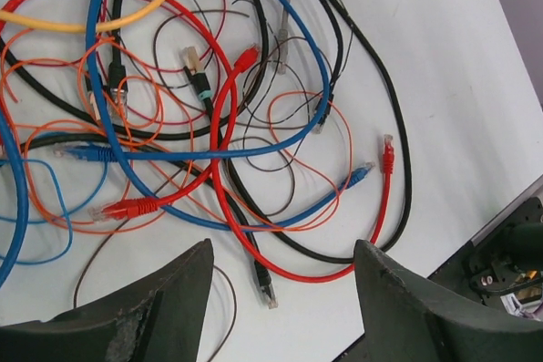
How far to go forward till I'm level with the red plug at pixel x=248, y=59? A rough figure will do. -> roughly 22 centimetres
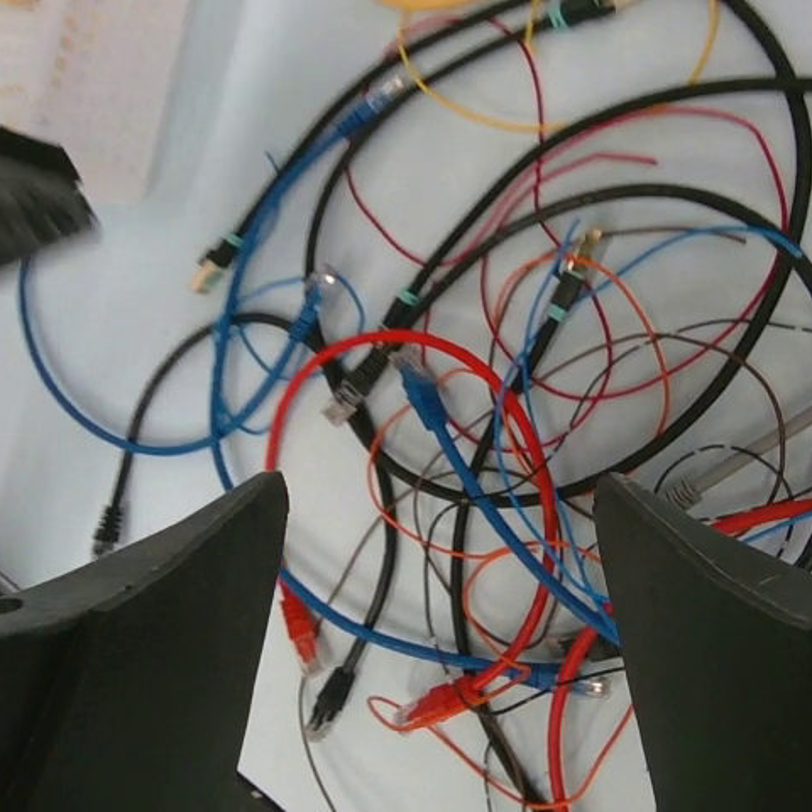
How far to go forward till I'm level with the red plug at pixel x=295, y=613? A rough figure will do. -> roughly 6 centimetres
